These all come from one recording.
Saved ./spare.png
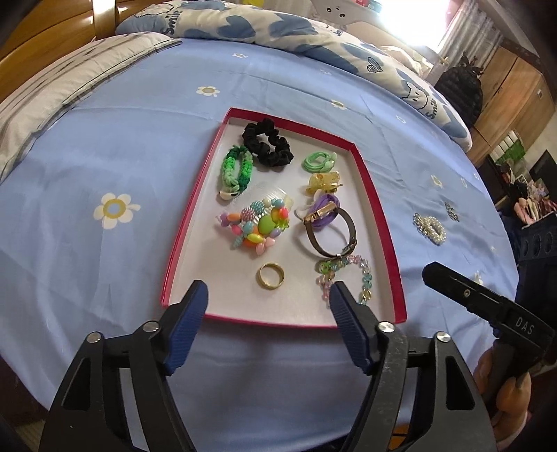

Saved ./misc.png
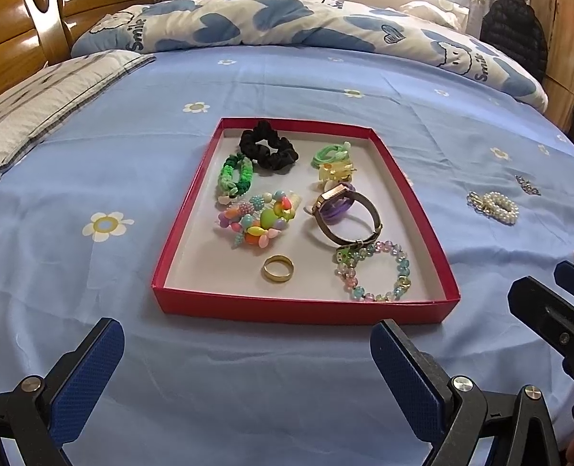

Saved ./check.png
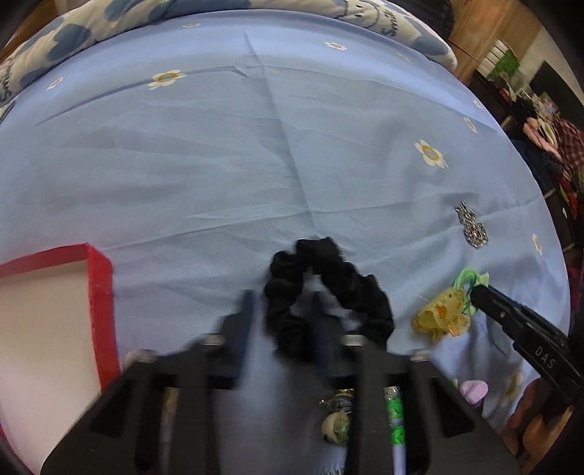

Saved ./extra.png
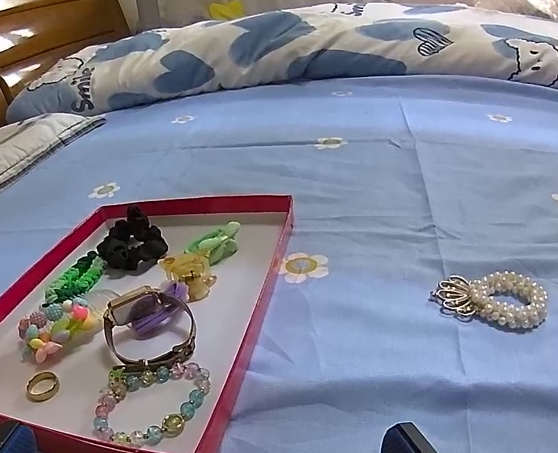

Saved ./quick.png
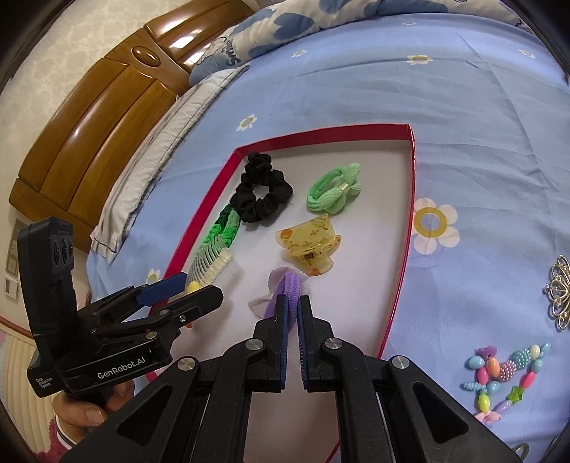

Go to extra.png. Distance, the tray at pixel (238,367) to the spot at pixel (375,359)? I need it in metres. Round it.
0.08
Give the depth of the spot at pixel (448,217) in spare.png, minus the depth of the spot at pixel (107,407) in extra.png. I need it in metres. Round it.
0.15
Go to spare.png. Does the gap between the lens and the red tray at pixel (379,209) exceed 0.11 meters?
Yes.
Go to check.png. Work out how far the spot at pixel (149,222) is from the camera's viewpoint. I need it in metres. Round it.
0.13
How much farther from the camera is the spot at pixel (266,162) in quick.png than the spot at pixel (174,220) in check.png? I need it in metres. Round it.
0.08
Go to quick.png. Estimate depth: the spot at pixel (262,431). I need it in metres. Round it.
0.11
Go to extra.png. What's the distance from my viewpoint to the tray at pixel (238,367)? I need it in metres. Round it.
0.22
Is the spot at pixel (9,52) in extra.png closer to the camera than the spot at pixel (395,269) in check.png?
No.
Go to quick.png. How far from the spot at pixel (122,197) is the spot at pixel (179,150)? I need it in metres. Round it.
0.20
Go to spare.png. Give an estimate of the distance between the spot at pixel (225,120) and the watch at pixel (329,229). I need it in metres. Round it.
0.20
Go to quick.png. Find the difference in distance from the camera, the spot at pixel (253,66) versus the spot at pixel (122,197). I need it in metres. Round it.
0.11
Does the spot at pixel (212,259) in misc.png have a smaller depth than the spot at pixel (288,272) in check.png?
No.
